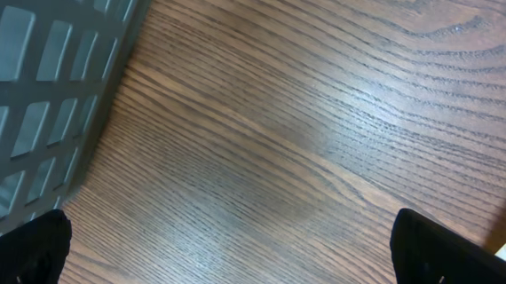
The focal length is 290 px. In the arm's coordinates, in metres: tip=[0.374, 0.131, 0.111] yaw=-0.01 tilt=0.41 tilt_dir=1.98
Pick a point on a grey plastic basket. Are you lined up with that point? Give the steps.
Grey plastic basket: pixel (39, 21)
Spot straight below the gripper: (250, 158)
Error right in the image ≈ -0.072 m
Error up in the image ≈ 0.071 m
Image right, in the arm's axes = (cos(yaw), sin(yaw)) = (cos(-0.01), sin(-0.01)) = (1.000, -0.010)
Image up, in the arm's axes = (-sin(yaw), cos(yaw)) = (0.010, 1.000)
Move = error right · image right + error up · image up = -0.072 · (1.000, -0.010) + 0.071 · (0.010, 1.000) = (-0.071, 0.072) m
Goal = tip + move = (0.374, 0.131) + (-0.071, 0.072) = (0.303, 0.203) m
Distance to move = √((-0.071)² + 0.072²) = 0.101 m
Lined up (within 0.02 m)? 0.101 ≥ 0.02, so no
